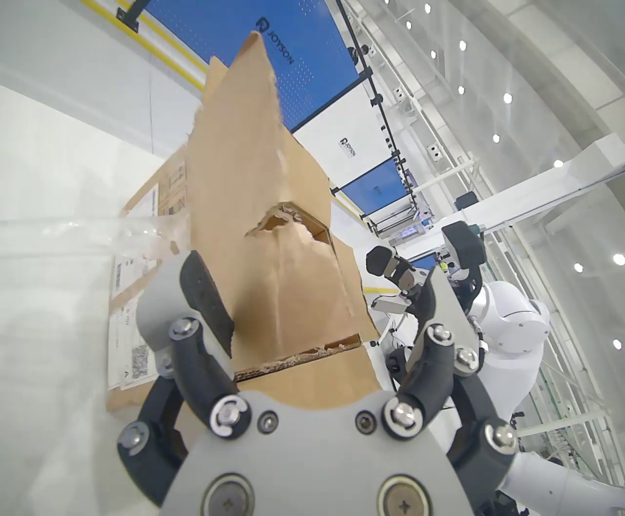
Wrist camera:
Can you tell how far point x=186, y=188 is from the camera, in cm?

21cm

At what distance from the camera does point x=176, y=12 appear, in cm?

132cm

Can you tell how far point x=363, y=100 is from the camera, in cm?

233cm

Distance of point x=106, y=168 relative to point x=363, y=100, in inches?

103in

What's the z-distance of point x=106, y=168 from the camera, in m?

0.30m

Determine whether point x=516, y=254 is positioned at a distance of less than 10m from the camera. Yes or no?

Yes

